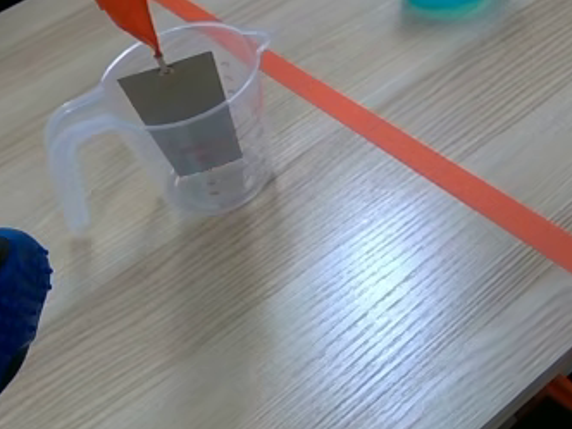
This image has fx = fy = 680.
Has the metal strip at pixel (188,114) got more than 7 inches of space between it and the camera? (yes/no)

Yes

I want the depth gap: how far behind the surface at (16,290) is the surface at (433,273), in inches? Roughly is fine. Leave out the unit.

10

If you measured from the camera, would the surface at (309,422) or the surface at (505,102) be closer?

surface at (309,422)

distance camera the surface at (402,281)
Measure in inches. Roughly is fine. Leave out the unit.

14

